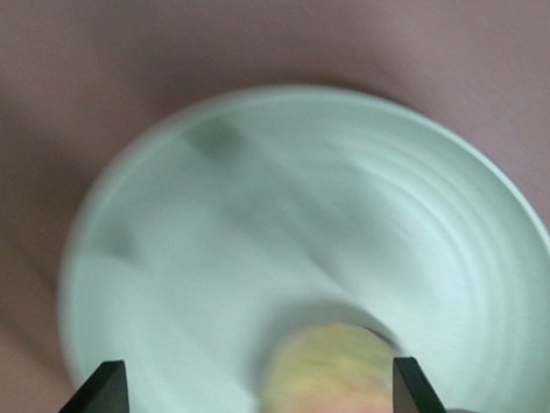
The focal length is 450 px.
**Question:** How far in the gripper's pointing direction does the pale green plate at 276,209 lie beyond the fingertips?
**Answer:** 1.8 inches

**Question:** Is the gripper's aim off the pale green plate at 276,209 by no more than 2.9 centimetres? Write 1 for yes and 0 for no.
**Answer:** 0

